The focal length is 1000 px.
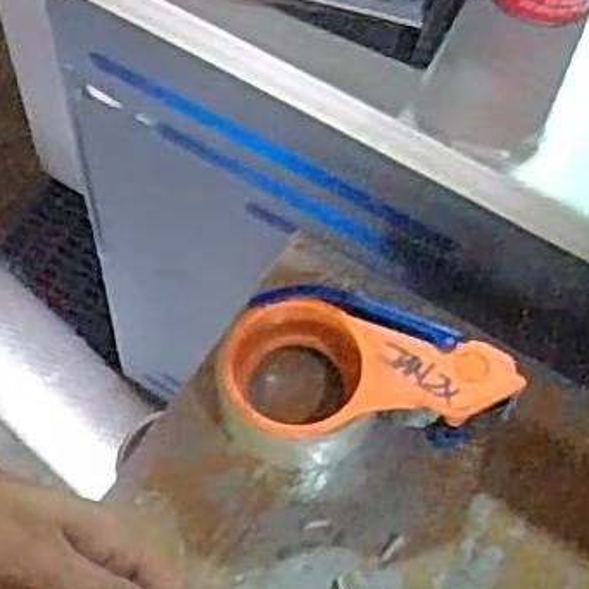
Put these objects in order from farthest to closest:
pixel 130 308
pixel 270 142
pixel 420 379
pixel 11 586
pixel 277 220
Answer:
pixel 130 308 → pixel 277 220 → pixel 270 142 → pixel 420 379 → pixel 11 586

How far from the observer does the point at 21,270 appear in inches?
57.71

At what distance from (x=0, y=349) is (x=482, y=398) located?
2.857 feet

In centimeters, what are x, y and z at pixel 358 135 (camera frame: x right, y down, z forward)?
(3.6, -9.2, 58.9)

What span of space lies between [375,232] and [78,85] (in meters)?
0.254

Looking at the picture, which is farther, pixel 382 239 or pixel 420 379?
pixel 382 239

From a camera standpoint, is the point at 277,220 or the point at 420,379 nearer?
the point at 420,379

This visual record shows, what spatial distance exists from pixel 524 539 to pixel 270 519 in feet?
0.457

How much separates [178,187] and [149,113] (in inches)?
3.37

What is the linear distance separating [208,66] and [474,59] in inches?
6.21

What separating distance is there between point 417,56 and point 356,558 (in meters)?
0.278

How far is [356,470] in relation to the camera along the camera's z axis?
56.7 cm

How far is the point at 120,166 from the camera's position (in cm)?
81.2

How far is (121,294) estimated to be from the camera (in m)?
1.040

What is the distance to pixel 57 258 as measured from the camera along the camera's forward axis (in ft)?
4.836

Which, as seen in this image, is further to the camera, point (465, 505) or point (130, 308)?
point (130, 308)

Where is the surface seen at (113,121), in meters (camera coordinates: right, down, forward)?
(-0.138, -0.131, 0.752)

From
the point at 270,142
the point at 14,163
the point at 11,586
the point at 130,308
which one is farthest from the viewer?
the point at 14,163

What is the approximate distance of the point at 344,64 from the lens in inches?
22.84

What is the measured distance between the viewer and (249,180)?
710mm

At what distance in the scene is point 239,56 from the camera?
59.2 cm

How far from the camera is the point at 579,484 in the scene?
0.570m

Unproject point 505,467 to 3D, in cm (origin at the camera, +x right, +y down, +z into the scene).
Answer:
(11.8, 9.8, 57.3)
